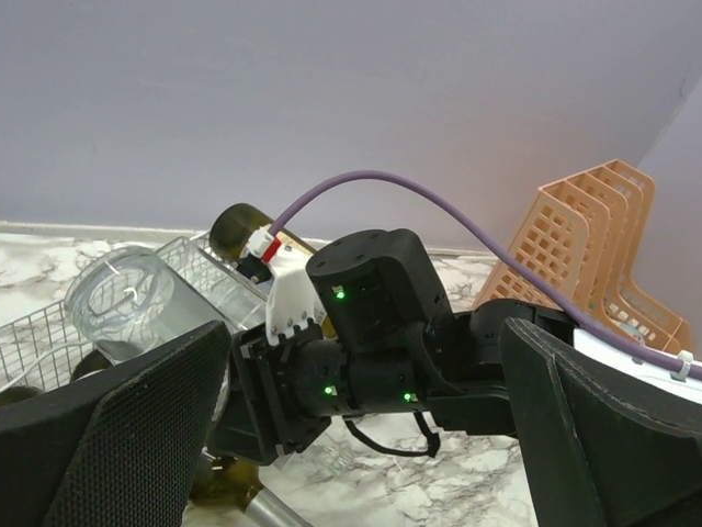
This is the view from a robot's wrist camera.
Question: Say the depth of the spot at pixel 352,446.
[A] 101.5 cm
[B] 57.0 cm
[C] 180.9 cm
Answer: [B] 57.0 cm

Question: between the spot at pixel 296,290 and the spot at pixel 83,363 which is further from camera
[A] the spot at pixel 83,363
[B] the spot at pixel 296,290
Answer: [A] the spot at pixel 83,363

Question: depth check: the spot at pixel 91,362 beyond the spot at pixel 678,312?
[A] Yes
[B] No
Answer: [B] No

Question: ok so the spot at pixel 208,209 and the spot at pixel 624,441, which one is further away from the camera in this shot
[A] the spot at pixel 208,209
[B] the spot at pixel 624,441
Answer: [A] the spot at pixel 208,209

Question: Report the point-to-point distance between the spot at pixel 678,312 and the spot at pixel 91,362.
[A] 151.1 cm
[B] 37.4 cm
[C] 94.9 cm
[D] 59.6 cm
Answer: [C] 94.9 cm

